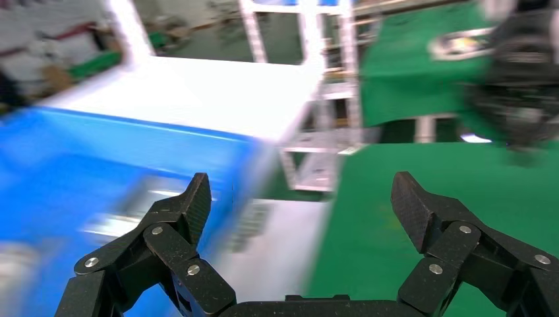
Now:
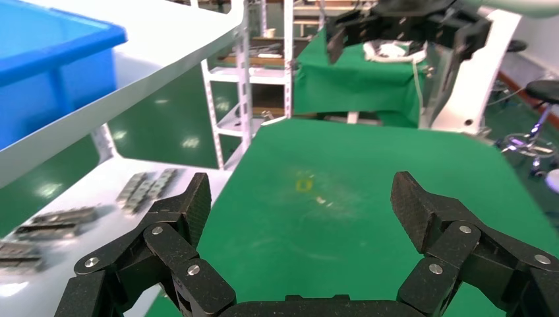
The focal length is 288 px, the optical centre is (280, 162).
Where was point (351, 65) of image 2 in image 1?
[419, 68]
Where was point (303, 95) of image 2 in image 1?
[372, 105]
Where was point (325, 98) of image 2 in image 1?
[395, 105]
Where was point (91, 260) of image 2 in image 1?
on the gripper
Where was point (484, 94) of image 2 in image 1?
out of view
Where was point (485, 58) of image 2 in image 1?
out of view
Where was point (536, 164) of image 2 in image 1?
out of view
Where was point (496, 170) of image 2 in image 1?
out of view
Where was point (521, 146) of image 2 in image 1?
out of view
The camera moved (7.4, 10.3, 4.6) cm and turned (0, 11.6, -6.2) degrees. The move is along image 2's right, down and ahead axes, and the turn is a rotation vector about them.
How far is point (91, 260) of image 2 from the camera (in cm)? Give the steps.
Match in image 1: it moves with the camera, so can't triangulate
Depth by eye: about 9.4 cm
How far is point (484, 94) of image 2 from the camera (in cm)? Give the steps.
Match in image 1: out of view, so can't triangulate
Depth by eye: about 202.6 cm
